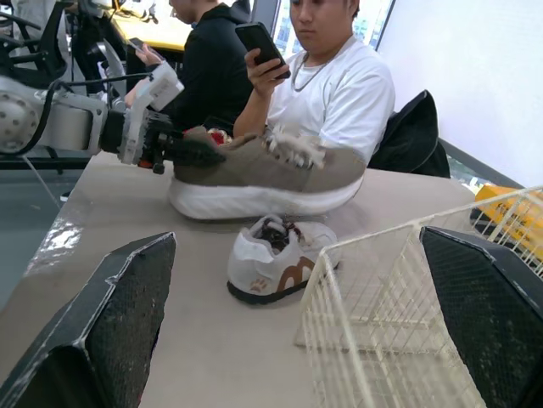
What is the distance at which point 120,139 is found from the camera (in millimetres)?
380

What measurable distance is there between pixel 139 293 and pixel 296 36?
2.915ft

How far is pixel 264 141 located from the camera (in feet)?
1.365

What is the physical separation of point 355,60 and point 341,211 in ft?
1.605

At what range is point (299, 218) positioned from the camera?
45.3 cm

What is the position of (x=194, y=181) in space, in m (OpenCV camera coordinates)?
(-0.096, -0.029, 0.416)

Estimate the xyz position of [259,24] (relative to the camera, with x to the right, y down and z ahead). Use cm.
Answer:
(-2.1, -32.3, 59.1)

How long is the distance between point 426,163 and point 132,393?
0.843m

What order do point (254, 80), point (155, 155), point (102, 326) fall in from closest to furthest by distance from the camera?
point (102, 326), point (155, 155), point (254, 80)

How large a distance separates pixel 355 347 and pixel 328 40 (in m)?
0.815

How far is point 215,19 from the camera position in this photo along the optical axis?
102.1 cm

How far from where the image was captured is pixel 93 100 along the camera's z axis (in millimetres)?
357

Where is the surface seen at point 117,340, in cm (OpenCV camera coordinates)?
(-3.0, 2.7, 6.5)

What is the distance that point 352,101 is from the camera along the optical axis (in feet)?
2.653

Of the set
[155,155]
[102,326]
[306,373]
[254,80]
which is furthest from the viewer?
[254,80]

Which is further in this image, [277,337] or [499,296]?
[277,337]

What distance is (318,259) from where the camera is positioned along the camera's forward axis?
0.248 meters

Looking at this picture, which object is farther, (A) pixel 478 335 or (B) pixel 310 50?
(B) pixel 310 50

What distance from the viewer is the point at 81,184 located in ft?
1.443

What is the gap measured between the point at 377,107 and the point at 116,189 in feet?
2.011

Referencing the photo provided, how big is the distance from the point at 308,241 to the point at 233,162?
5.53 inches

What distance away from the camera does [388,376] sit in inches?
11.34
